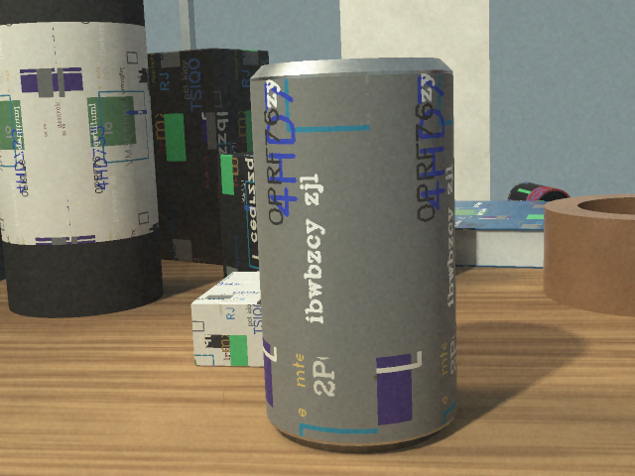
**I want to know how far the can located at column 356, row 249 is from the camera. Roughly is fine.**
Approximately 10 inches

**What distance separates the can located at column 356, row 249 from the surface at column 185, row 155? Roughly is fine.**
Approximately 14 inches

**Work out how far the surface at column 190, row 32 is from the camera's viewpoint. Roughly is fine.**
Approximately 117 inches

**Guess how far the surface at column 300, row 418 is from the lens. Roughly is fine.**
Approximately 11 inches

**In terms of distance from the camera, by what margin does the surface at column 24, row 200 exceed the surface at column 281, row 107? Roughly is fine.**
Approximately 8 inches

